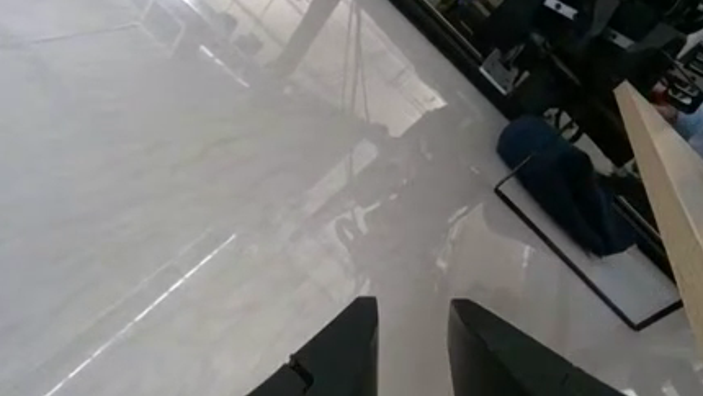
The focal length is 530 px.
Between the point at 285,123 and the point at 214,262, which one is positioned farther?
the point at 285,123

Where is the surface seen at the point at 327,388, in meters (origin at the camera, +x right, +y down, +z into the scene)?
(-0.003, 0.024, 0.065)

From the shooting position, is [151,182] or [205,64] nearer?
[151,182]

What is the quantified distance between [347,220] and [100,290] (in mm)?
132

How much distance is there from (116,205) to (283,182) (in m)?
0.085

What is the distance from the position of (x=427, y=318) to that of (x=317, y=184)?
89mm

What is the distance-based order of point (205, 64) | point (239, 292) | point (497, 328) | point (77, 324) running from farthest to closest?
1. point (205, 64)
2. point (239, 292)
3. point (77, 324)
4. point (497, 328)

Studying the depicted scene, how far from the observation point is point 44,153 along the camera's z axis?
19.5 centimetres

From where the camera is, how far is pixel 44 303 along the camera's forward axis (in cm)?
16.2

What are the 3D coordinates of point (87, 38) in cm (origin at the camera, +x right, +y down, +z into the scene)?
(-11.8, -7.1, 24.4)

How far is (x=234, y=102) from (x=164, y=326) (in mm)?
137

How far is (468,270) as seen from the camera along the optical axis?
0.317 metres

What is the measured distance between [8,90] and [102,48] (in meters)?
0.055

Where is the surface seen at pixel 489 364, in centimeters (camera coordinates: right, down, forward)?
(2.0, 2.4, 7.6)

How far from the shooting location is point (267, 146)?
0.274 meters

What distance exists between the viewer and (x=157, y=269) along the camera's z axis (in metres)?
0.193

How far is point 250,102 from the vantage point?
291mm

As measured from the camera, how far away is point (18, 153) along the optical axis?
18.8 cm

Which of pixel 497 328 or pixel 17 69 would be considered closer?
pixel 497 328

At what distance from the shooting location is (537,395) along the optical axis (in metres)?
0.063

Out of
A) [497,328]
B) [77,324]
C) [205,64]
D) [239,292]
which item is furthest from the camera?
[205,64]

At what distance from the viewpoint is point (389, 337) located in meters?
0.244

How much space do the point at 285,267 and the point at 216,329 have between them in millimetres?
47
